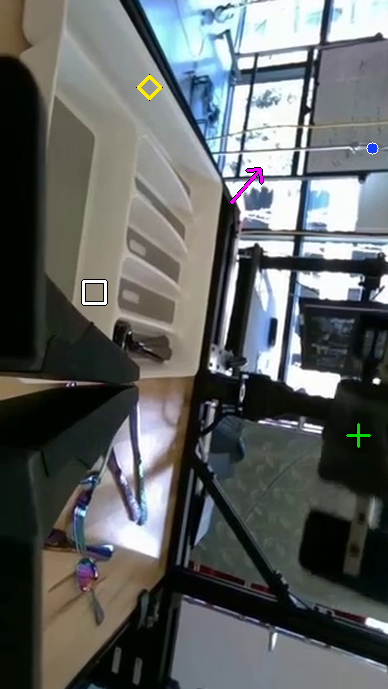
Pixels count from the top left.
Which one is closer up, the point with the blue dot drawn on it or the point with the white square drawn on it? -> point with the white square drawn on it
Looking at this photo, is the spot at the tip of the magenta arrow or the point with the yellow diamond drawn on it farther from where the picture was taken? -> spot at the tip of the magenta arrow
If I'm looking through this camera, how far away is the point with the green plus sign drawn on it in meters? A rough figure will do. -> 0.2
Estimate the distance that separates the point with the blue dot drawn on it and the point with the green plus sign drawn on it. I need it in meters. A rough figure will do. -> 3.3
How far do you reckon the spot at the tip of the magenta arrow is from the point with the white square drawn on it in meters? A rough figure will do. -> 3.2
